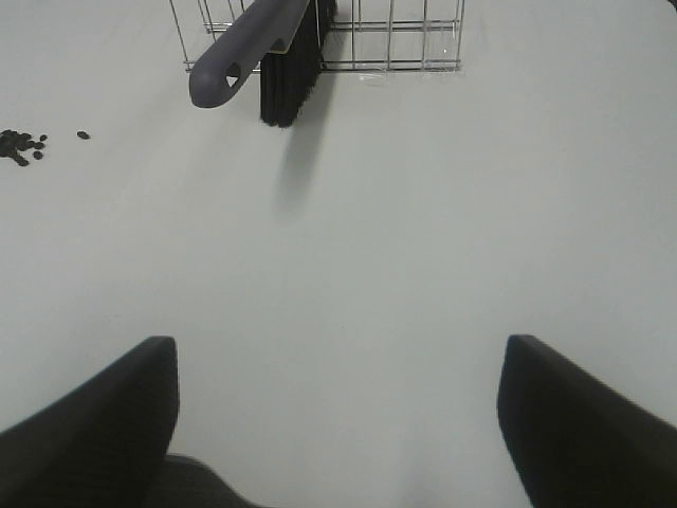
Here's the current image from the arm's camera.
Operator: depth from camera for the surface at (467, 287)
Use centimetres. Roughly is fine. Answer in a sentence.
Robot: The distance from the camera to the surface at (467, 287) is 39 cm.
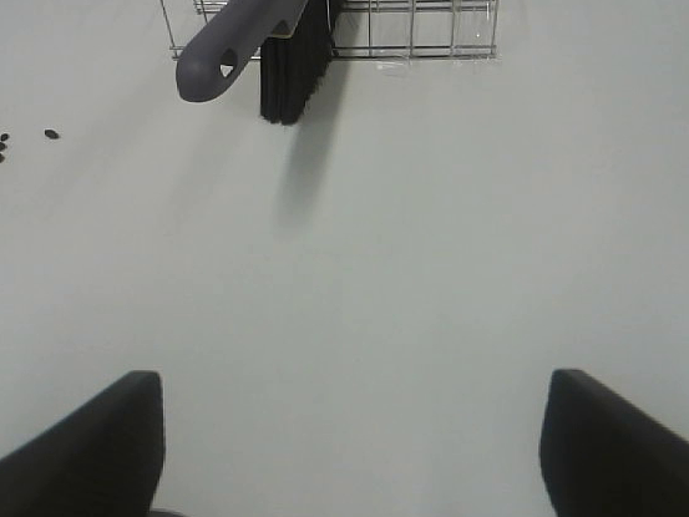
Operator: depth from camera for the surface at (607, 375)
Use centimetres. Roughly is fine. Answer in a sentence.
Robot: The distance from the camera to the surface at (607, 375) is 36 cm.
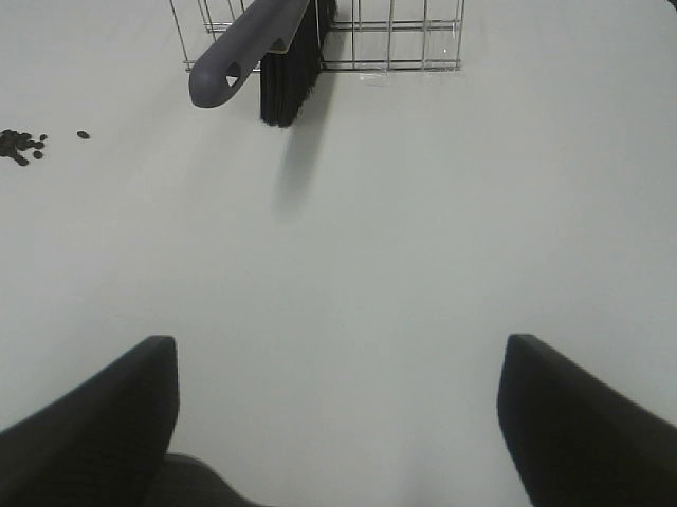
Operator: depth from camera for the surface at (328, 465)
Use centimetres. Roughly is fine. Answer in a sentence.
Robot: The distance from the camera to the surface at (328, 465) is 32 cm.
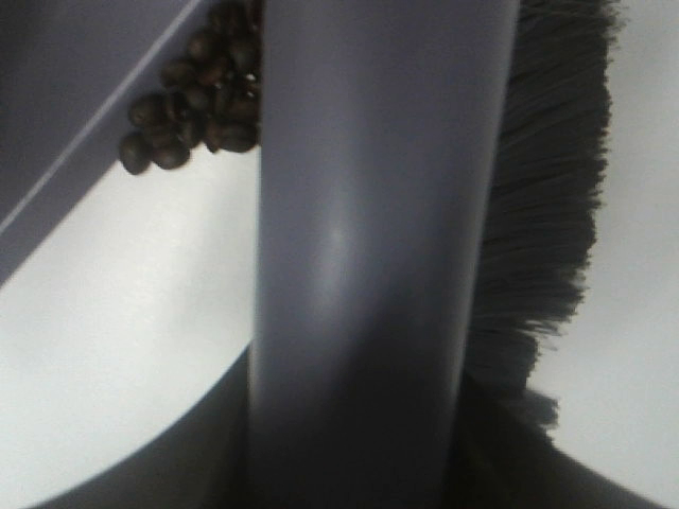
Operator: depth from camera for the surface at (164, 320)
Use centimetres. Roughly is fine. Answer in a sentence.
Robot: The distance from the camera to the surface at (164, 320) is 15 cm.
